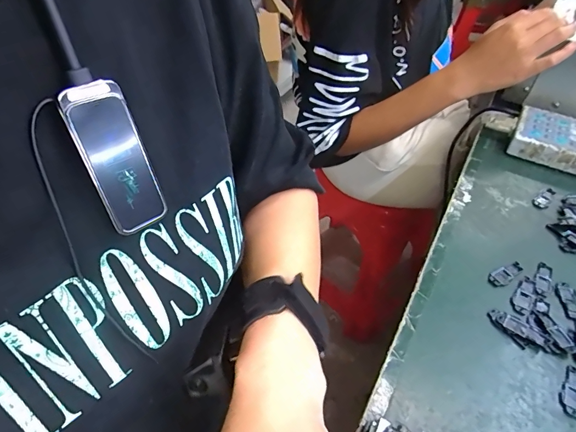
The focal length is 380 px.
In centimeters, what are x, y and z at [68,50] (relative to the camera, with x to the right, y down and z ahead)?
(-8.8, -6.6, 15.1)

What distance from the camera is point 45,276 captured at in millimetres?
159

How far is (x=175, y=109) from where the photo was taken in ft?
0.63

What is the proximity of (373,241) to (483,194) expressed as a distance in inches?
17.48

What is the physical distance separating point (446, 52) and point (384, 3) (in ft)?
0.86

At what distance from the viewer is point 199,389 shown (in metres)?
0.24

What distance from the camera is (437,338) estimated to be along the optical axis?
315 mm

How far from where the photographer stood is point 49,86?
14.9 cm

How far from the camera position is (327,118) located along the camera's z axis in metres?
0.63

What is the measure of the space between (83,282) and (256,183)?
0.503 feet

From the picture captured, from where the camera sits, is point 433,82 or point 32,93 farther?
point 433,82

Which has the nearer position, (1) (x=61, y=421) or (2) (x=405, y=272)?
(1) (x=61, y=421)

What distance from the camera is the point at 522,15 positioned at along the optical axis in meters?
0.50

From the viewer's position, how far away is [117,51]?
176 millimetres

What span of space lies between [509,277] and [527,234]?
0.229 ft

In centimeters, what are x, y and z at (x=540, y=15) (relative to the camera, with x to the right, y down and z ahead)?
(32.1, -25.6, 48.2)

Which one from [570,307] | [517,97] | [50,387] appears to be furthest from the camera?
[517,97]

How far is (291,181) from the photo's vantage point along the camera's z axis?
0.32 meters

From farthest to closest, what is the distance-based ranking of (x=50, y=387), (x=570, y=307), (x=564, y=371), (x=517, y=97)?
(x=517, y=97)
(x=570, y=307)
(x=564, y=371)
(x=50, y=387)

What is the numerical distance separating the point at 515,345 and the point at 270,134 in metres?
0.27

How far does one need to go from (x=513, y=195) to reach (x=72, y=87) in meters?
0.45

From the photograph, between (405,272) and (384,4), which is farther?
(405,272)

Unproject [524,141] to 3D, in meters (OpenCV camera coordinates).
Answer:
(0.292, -0.092, 0.467)
